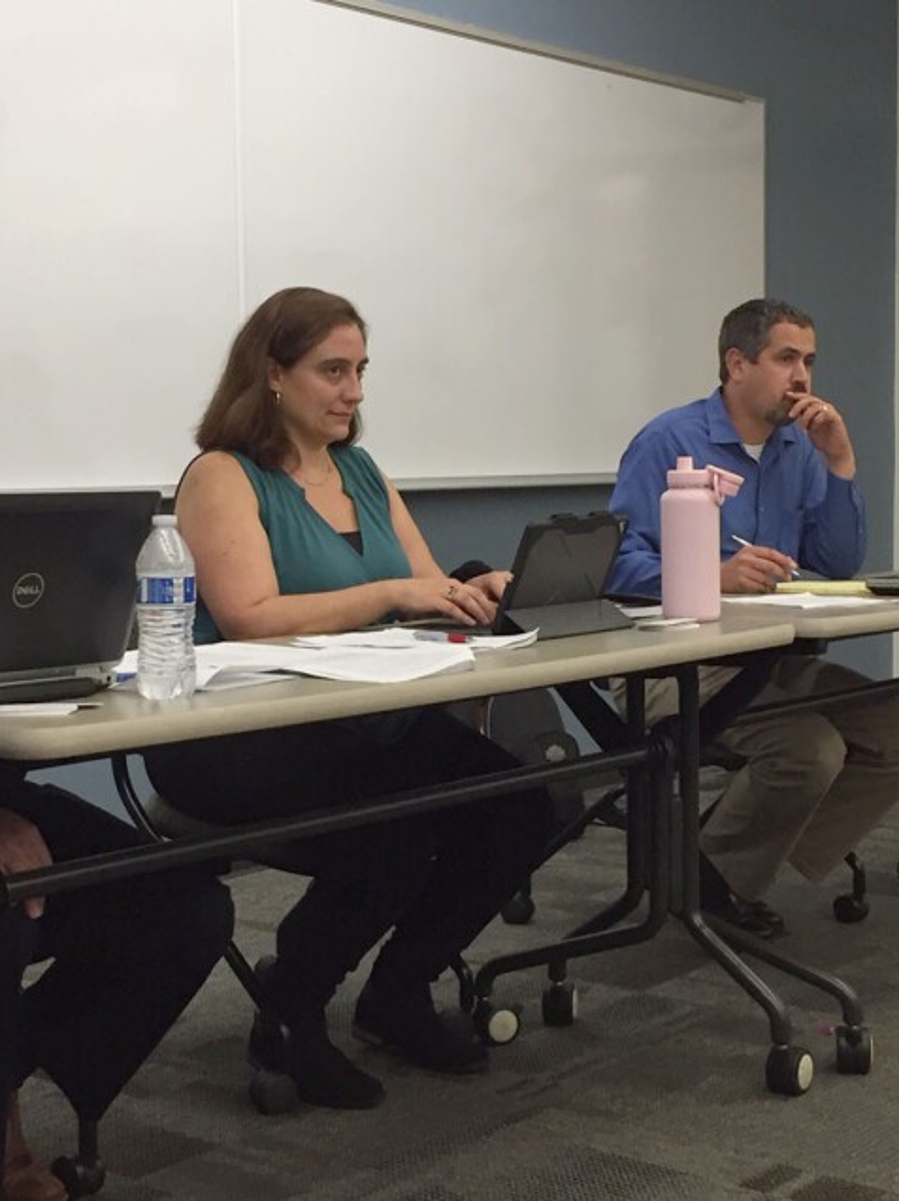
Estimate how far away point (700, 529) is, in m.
2.51
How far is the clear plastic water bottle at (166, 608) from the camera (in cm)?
174.7
